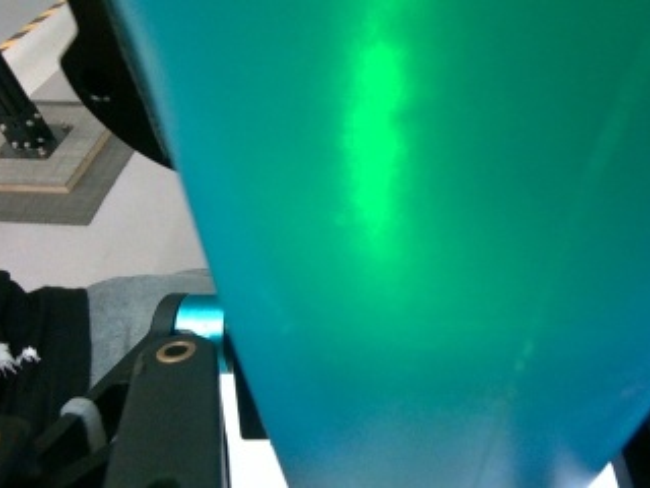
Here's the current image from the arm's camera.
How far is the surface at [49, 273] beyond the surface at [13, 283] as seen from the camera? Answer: By about 0.770m.
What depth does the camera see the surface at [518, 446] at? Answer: The depth is 0.064m.
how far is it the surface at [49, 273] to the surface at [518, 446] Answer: That's roughly 1.289m.
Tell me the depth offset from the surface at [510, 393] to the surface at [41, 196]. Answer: 1.277m behind.
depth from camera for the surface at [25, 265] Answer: 1.161m.
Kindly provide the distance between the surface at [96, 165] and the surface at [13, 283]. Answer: The distance is about 1.182m.
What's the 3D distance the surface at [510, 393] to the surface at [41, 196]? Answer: About 1.542m.
